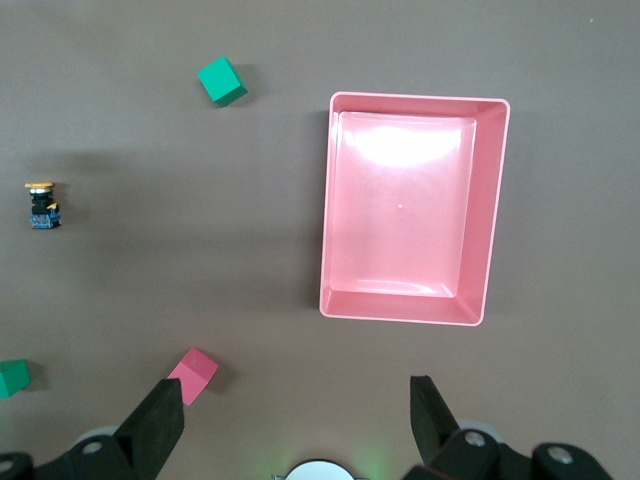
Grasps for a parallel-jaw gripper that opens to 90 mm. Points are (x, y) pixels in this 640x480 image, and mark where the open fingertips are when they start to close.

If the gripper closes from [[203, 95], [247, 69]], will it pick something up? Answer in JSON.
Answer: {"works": true}

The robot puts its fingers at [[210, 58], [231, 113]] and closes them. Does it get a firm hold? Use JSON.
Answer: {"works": true}

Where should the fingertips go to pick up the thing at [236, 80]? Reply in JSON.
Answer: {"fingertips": [[211, 58], [238, 107]]}

